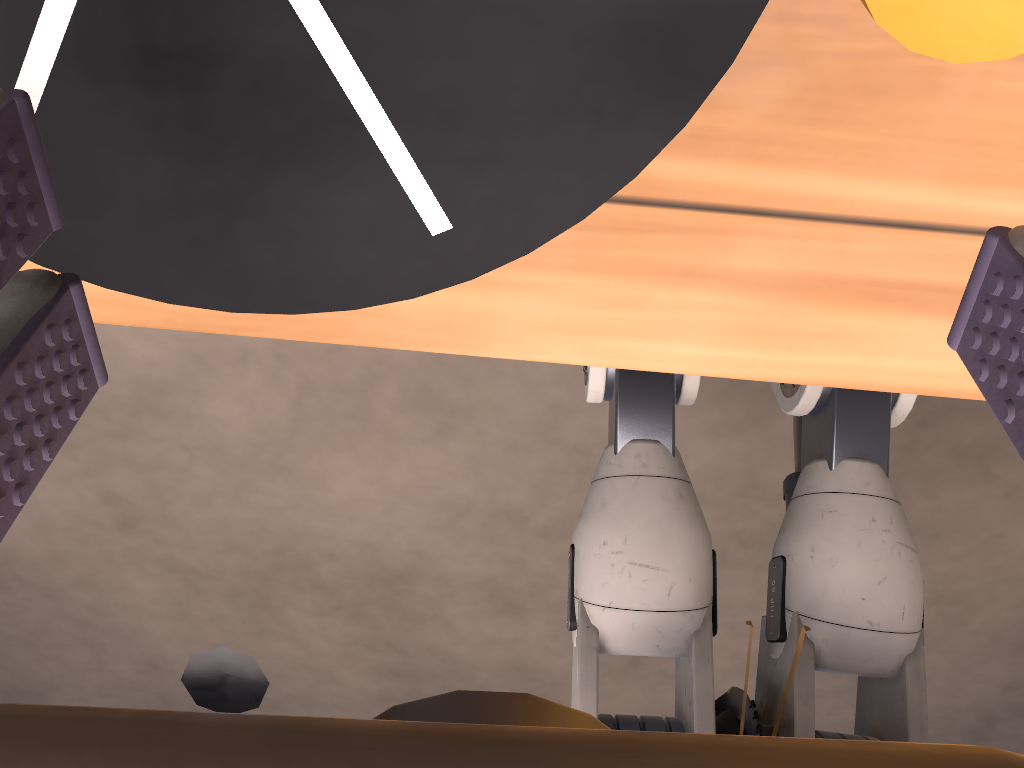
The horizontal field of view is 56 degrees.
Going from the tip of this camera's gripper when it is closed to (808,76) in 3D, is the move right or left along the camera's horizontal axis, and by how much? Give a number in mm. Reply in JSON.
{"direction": "right", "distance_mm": 74}

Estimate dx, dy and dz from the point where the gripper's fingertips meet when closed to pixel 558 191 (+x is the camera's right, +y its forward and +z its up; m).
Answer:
(0.007, 0.032, 0.016)

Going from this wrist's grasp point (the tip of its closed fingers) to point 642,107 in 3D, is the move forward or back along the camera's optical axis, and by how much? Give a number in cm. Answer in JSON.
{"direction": "forward", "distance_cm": 2.2}

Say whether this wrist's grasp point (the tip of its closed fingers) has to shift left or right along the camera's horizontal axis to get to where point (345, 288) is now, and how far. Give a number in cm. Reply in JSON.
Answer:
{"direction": "left", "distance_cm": 3.2}

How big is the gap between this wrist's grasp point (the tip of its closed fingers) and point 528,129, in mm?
35

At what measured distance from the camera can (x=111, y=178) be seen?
0.167 meters

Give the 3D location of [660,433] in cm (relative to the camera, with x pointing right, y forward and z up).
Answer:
(11.2, 73.2, -3.7)

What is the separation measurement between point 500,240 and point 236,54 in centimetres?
5.2

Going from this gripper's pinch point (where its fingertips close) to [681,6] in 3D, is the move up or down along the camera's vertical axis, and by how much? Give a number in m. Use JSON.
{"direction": "up", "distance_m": 0.039}

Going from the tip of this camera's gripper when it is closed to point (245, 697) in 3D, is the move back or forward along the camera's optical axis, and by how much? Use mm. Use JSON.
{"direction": "back", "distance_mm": 105}

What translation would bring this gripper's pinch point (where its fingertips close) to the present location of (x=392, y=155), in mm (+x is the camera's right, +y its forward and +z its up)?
(-21, 29, 22)

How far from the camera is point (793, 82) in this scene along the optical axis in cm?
24.5

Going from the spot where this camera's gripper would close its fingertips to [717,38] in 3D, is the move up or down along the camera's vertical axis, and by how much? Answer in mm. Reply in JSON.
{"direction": "up", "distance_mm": 36}

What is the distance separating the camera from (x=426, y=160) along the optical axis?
161 mm

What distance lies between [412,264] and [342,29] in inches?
1.68

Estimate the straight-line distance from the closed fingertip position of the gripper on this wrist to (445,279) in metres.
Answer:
0.046

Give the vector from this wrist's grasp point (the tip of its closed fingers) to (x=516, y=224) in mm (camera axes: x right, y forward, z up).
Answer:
(0, 36, 11)

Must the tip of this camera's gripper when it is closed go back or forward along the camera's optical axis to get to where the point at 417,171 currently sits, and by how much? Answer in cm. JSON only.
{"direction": "forward", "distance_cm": 3.1}

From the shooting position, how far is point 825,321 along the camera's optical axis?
291mm

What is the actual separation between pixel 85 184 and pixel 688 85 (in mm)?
103
